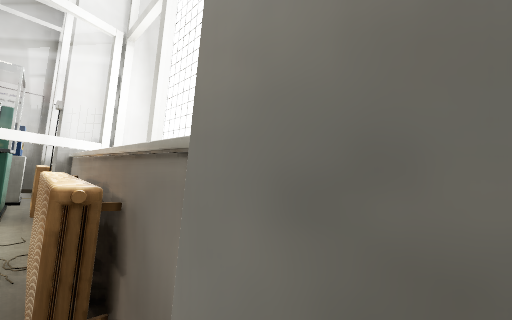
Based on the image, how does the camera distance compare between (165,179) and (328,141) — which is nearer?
(328,141)

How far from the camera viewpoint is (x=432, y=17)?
0.127m

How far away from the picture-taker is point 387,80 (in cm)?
14.0

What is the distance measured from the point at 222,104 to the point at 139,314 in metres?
0.675

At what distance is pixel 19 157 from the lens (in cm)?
384.0

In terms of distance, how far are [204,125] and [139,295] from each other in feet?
2.026

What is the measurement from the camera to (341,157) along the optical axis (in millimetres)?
156

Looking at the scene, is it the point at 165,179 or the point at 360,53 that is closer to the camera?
the point at 360,53

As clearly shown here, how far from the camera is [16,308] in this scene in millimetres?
1201

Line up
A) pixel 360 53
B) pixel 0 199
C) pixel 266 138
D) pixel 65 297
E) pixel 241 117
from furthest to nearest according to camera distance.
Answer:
pixel 0 199, pixel 65 297, pixel 241 117, pixel 266 138, pixel 360 53

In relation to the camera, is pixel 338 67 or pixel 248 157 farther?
pixel 248 157

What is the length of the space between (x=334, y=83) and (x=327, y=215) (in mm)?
92

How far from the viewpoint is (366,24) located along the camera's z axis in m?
0.154

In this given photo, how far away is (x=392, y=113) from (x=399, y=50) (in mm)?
37

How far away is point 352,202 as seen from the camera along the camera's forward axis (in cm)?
14.7

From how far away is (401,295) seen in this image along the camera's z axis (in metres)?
0.124

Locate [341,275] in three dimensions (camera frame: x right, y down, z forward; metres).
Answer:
(0.053, 0.072, 0.147)

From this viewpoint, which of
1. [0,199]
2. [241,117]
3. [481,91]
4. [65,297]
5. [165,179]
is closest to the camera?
[481,91]

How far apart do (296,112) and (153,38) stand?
2.936m

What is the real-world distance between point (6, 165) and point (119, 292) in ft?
10.775

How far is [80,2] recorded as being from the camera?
2.122m

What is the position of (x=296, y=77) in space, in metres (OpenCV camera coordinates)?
(0.033, -0.067, 0.191)

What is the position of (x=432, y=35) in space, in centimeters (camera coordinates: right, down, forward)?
(9.5, -6.7, 12.6)
